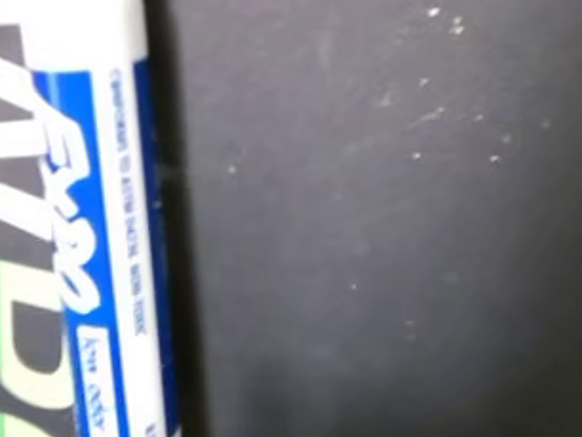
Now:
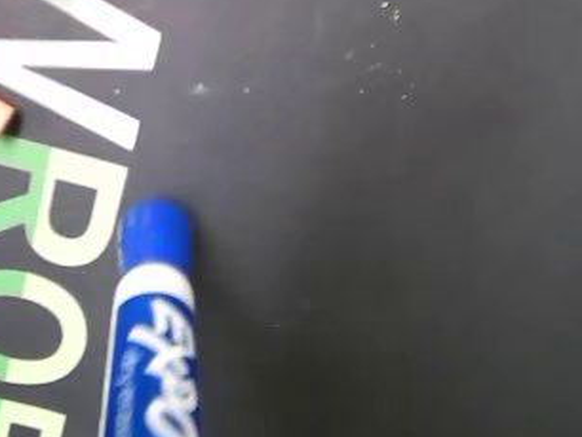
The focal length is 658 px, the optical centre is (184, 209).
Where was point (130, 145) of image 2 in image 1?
[88, 254]
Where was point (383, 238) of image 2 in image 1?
[495, 383]
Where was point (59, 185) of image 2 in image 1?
[17, 307]
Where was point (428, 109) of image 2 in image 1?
[544, 174]
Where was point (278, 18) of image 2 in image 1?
[258, 56]
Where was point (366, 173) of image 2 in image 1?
[447, 283]
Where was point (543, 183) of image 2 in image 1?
out of view
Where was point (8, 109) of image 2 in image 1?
out of view
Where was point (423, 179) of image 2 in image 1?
[553, 290]
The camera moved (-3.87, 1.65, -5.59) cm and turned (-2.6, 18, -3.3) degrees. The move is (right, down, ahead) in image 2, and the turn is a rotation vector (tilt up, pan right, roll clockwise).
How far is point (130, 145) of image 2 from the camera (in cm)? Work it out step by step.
In image 1: (88, 254)
Lens distortion: small
Without the rotation = (88, 254) rotated by (2.6, -18, 3.3) degrees = (-143, 214)
Disparity in x = -143 − 130 = -273 px
Pixels from centre = -143 − 184 = -327 px
Depth = (focal length × move right − pixels from centre × move ahead) ÷ disparity = (658 × (-3.87) − (-327) × (-5.59)) ÷ (-273) = (-2546.46 − 1827.93) ÷ (-273) = -4374.39 ÷ (-273) = 16.0 cm
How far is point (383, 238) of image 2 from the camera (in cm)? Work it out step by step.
In image 1: (495, 383)
Lens distortion: small
Without the rotation = (495, 383) rotated by (2.6, -18, 3.3) degrees = (258, 348)
Disparity in x = 258 − 383 = -125 px
Pixels from centre = 258 − 184 = 74 px
Depth = (focal length × move right − pixels from centre × move ahead) ÷ disparity = (658 × (-3.87) − 74 × (-5.59)) ÷ (-125) = (-2546.46 − (-413.66)) ÷ (-125) = -2132.8 ÷ (-125) = 17.1 cm
